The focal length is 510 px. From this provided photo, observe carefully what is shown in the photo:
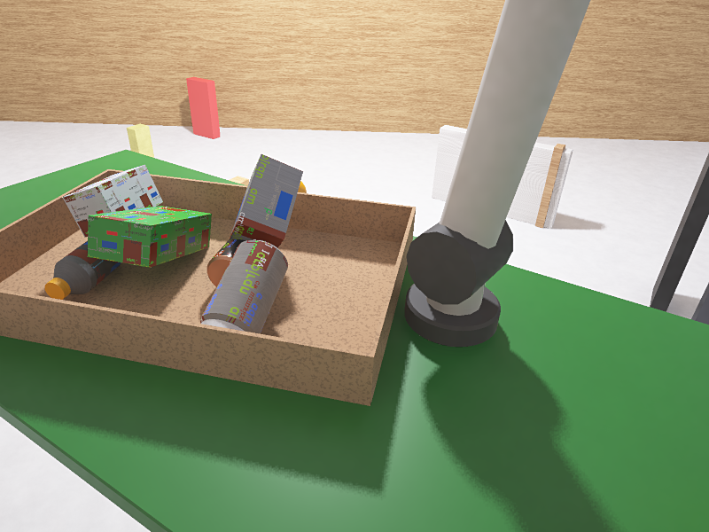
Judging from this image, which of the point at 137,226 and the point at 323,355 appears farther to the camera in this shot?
the point at 137,226

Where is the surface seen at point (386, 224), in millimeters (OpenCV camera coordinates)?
(58, -74, 911)

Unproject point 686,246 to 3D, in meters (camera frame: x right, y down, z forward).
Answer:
(1.279, -0.073, 1.962)

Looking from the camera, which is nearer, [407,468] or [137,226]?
[407,468]

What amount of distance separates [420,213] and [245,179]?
40.01 inches

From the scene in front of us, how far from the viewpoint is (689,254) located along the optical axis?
1967 mm

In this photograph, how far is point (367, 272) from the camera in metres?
0.833

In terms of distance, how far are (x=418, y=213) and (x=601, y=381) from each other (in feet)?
7.499

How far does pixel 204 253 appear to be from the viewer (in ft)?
2.853

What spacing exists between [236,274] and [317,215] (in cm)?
31.5

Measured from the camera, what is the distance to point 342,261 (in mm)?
862

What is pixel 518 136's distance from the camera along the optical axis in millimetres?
543

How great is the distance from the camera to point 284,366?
59.0cm

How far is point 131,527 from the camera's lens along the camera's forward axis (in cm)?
127.7

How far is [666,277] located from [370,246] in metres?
1.677

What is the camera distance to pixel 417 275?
672 mm
